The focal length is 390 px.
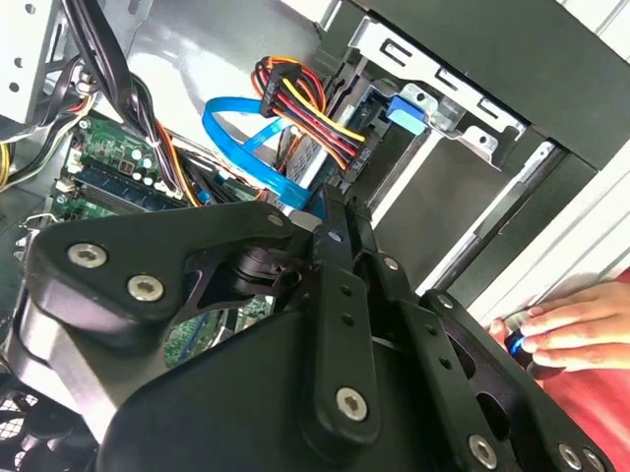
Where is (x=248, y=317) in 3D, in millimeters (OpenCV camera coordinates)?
(-67, 87, 402)

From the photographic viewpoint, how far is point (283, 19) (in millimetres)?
287

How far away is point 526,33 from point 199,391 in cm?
15.8

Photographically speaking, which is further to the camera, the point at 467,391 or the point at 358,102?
the point at 358,102

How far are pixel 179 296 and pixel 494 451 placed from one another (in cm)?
6.3

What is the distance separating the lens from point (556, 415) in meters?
0.09

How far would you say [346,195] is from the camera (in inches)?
7.43

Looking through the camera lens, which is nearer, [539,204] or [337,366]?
[337,366]

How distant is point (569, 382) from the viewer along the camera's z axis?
59.3 cm

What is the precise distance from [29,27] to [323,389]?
16.4 centimetres

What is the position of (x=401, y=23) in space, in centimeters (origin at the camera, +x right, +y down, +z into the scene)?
(3.1, -7.4, 13.6)

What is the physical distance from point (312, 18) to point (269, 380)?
124 millimetres

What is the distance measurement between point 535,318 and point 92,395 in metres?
0.45

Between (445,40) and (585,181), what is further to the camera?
(585,181)

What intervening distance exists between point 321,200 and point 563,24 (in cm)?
10.8

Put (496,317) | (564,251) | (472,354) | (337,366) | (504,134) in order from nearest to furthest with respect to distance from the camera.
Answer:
1. (337,366)
2. (472,354)
3. (504,134)
4. (564,251)
5. (496,317)

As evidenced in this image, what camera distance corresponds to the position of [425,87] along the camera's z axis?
0.531 feet

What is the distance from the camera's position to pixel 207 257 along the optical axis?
0.302 feet

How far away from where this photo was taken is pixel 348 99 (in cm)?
18.6

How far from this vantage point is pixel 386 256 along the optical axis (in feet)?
0.44

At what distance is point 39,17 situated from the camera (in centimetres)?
13.8

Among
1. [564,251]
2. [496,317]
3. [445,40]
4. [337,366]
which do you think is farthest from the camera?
[496,317]

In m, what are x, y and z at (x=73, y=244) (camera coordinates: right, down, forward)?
(-0.045, 0.002, 0.072)
